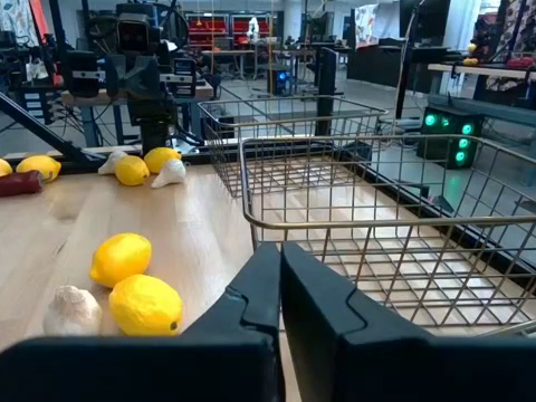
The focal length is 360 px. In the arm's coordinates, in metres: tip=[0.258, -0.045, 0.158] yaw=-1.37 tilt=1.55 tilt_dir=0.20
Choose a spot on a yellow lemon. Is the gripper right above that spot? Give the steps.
Yellow lemon: at (144, 300)
Where the gripper would land: below the image
Offset right in the image ≈ -0.085 m
Offset up in the image ≈ 0.147 m
Image right, in the arm's axes = (cos(yaw), sin(yaw)) = (cos(-1.37), sin(-1.37)) = (0.199, -0.980)
Image up, in the arm's axes = (-sin(yaw), cos(yaw)) = (0.980, 0.199)
Move = offset right · image right + offset up · image up = -0.085 · (0.199, -0.980) + 0.147 · (0.980, 0.199) = (0.127, 0.113) m
Target = tip + move = (0.258, -0.045) + (0.127, 0.113) = (0.385, 0.068) m
Distance to move = √(0.127² + 0.113²) = 0.170 m
Lined up (within 0.02 m)? 0.170 ≥ 0.02, so no
